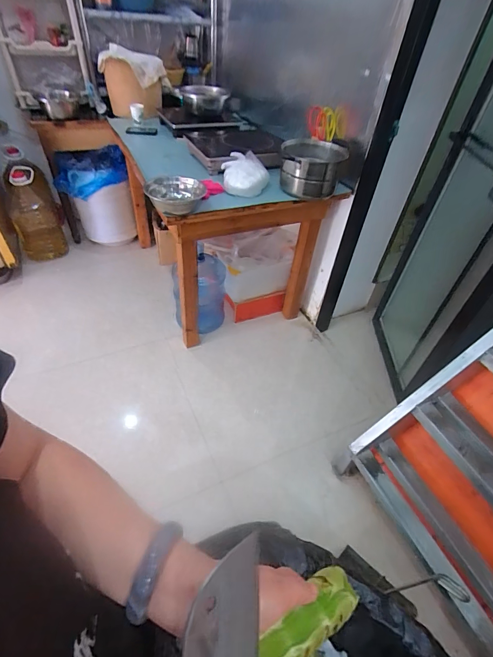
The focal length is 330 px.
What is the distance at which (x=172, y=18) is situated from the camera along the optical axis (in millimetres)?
1891

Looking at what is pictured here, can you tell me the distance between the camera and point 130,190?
6.874ft

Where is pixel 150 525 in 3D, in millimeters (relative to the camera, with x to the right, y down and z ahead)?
(-83, 170, 289)

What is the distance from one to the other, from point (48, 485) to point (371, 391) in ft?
5.127

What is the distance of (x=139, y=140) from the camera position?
184.3 centimetres

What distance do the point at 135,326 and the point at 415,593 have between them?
5.515ft

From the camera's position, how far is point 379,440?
1220 millimetres

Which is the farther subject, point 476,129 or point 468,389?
point 476,129

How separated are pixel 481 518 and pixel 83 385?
1.601 metres

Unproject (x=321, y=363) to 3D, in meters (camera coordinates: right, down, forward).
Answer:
(0.407, 0.191, 1.805)

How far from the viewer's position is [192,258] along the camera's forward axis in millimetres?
1424

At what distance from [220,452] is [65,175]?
6.473 ft

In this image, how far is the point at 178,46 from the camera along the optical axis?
7.404 feet

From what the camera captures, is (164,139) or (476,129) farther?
(164,139)

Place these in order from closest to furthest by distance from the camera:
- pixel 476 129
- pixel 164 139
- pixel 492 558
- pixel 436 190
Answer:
pixel 492 558, pixel 476 129, pixel 436 190, pixel 164 139

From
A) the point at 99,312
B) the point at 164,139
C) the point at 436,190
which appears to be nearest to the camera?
the point at 436,190

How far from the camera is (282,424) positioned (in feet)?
4.951

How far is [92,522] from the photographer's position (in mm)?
274

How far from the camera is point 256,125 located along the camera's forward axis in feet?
6.551

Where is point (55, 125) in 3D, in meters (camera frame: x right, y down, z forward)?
(-1.071, -1.144, 1.879)

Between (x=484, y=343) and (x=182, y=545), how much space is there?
107.9 centimetres

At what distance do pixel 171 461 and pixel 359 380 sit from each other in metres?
0.977

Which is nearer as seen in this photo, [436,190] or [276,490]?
[276,490]
